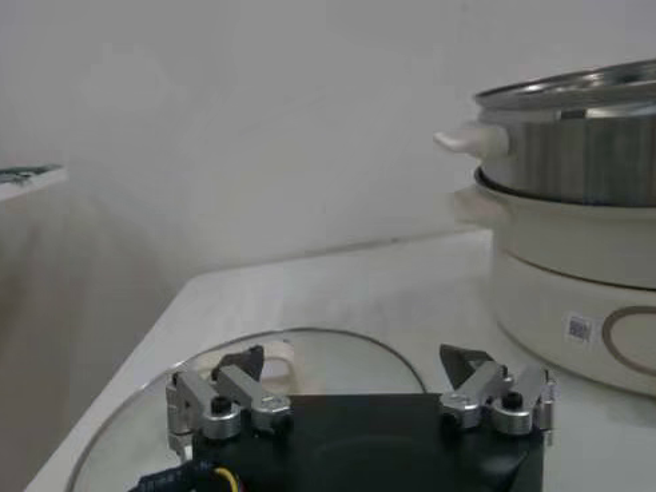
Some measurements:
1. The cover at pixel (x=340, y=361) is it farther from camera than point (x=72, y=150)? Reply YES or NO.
NO
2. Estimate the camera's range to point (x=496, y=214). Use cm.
35.7 centimetres
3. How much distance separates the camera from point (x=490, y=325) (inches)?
17.5 inches
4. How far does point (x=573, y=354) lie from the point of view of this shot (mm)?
330 millimetres
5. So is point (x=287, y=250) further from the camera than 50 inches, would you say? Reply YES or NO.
NO
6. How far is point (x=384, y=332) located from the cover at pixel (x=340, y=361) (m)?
0.069 metres
